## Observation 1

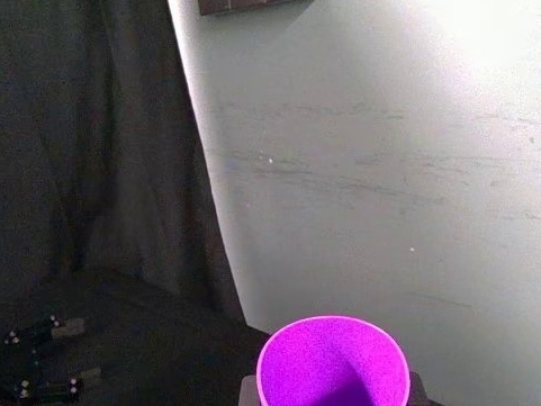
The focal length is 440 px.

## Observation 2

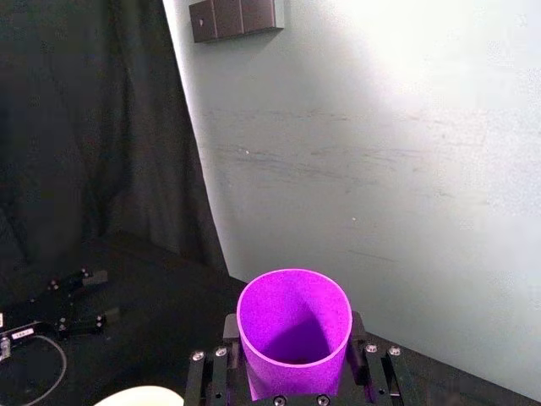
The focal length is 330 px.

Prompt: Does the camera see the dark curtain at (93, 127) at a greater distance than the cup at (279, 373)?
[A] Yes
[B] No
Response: [A] Yes

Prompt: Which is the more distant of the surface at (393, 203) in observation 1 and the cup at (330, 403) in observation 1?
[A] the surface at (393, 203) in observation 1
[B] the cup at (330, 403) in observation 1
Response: [A] the surface at (393, 203) in observation 1

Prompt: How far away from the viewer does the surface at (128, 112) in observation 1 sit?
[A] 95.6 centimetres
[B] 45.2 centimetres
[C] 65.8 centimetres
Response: [A] 95.6 centimetres

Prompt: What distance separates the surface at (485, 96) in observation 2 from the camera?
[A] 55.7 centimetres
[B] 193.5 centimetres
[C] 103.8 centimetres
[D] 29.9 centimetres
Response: [A] 55.7 centimetres

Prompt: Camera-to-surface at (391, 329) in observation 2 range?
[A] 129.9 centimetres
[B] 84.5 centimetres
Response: [B] 84.5 centimetres

